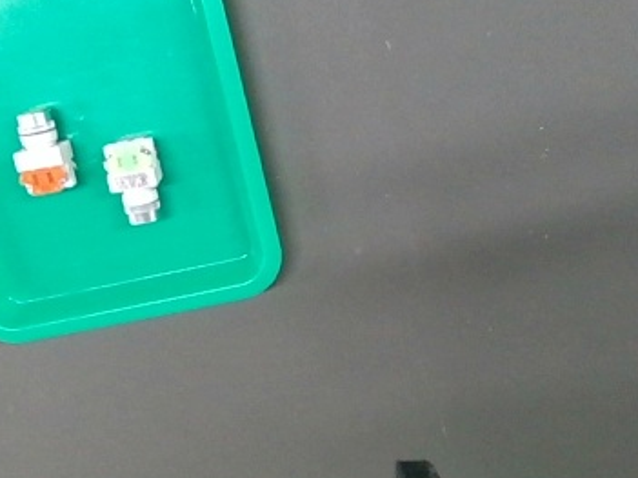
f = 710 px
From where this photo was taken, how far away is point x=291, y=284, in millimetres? Estimated at 587 millimetres.
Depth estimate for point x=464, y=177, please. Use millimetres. Maybe 562 millimetres.
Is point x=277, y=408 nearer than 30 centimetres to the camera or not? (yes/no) no
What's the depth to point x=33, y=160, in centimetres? Its depth is about 51.5 centimetres.
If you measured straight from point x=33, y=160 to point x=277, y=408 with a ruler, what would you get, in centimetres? 29.7 centimetres
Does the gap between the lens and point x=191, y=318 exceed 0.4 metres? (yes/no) yes
